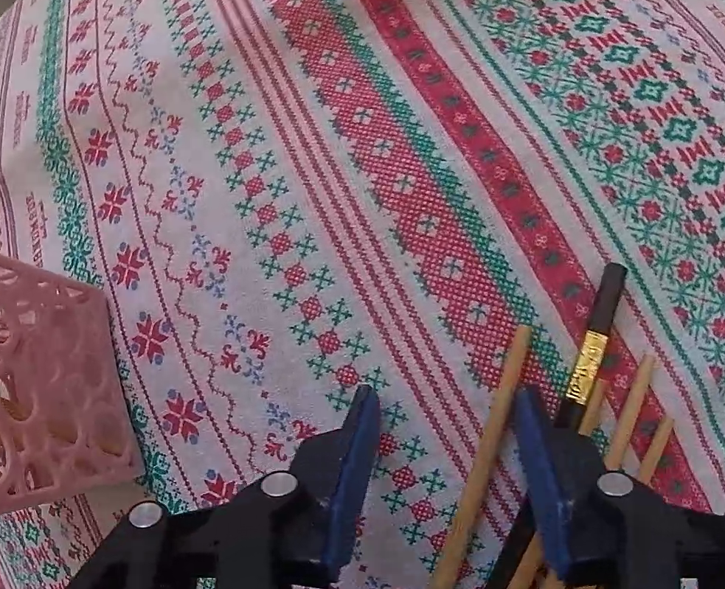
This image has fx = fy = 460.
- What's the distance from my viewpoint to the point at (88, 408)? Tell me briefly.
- 0.121 metres.
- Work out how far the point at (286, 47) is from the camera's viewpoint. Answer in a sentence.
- Its depth is about 0.147 metres.
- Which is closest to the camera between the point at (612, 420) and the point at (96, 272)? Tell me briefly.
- The point at (612, 420), by the look of it.
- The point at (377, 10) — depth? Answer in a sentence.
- I'd estimate 0.143 metres.
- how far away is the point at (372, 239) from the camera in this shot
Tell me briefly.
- 0.133 metres, roughly.
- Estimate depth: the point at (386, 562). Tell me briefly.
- About 0.118 metres.
